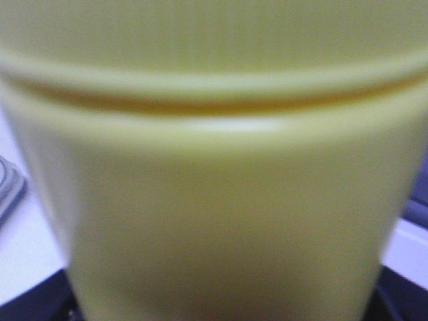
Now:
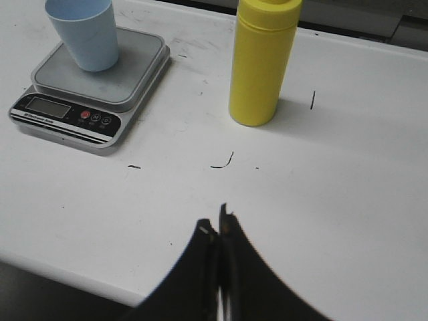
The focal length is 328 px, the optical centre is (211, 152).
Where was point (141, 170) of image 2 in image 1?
out of view
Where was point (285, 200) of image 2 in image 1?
out of view
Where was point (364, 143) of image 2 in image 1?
out of view
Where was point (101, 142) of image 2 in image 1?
out of view
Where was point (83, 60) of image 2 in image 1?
out of view
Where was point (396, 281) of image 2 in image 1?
out of view
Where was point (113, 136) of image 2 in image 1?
out of view
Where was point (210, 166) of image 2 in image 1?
out of view
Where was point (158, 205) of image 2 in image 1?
out of view
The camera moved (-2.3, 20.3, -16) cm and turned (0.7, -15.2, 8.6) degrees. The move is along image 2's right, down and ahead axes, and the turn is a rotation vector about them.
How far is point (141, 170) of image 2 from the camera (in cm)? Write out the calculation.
In image 1: out of view, so can't triangulate
Estimated depth ≈ 39.5 cm
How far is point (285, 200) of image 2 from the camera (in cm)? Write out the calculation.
In image 1: out of view, so can't triangulate
Estimated depth ≈ 37.5 cm
